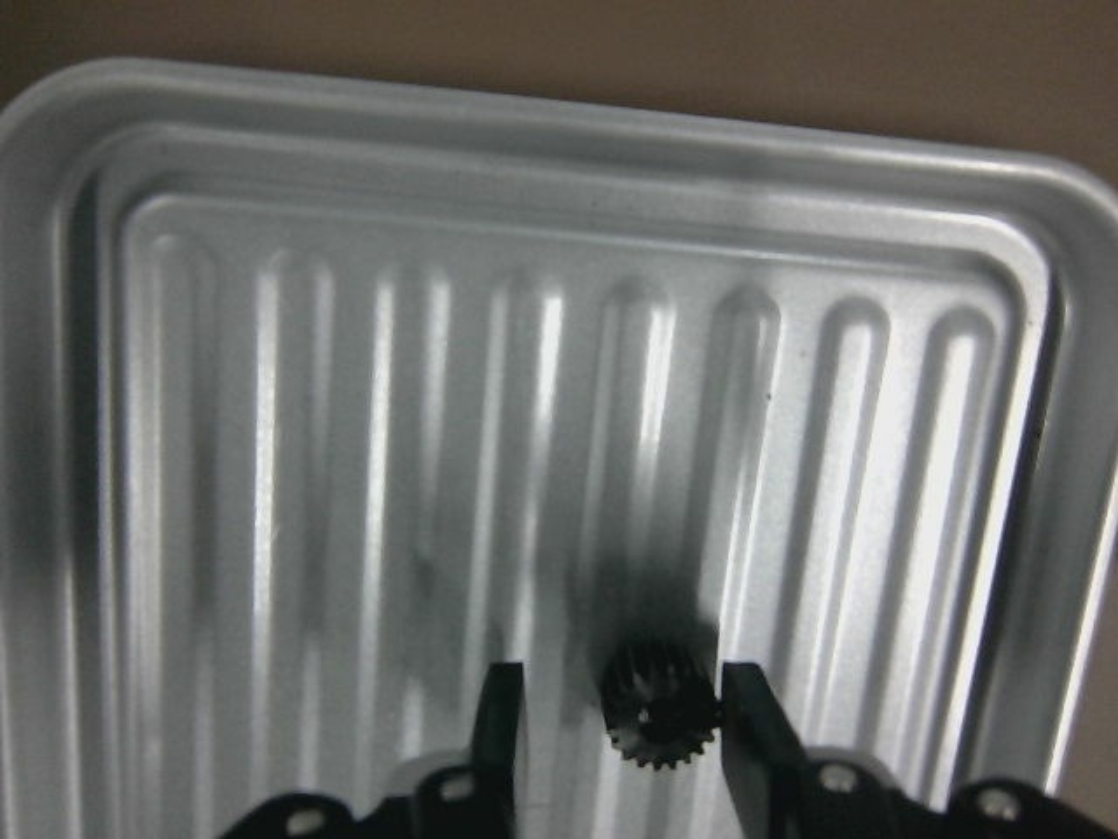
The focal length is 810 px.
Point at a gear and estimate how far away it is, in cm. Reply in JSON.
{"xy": [657, 694], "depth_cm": 14.7}
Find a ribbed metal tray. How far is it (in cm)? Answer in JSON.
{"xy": [406, 388], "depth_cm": 14.8}
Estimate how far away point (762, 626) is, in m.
0.160
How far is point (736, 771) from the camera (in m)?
0.148
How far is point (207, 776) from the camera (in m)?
0.160
